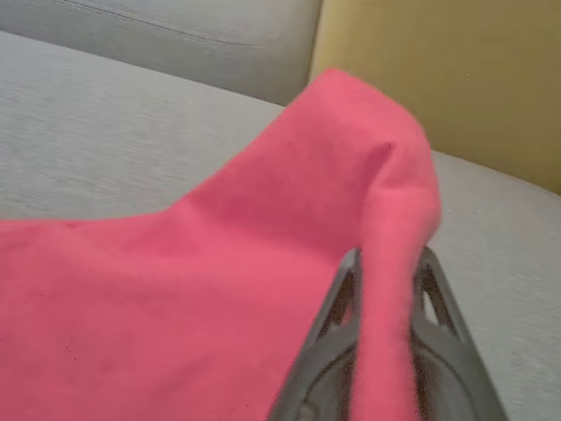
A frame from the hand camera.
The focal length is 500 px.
From the camera's point of view, how much farther is pixel <293, 58> than pixel <541, 127>? In inches, please.
Answer:
approx. 4.8 inches
is pixel <164, 184> behind pixel <406, 10> depth-wise
(yes/no)
Answer:
no
If I'm looking through this camera, how far away is pixel <482, 185>? In inches, please.
Answer:
approx. 15.3 inches
Between pixel <103, 144> and pixel <340, 46>, how much farther out is the latter? In inches, please.
Answer:
approx. 5.4 inches
